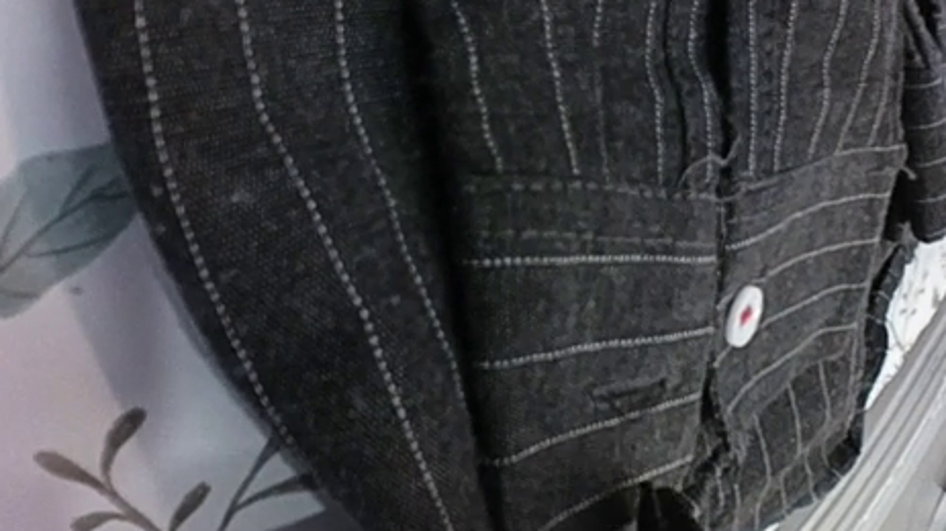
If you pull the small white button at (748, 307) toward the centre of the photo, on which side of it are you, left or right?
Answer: Left.
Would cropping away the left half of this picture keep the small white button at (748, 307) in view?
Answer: Yes.
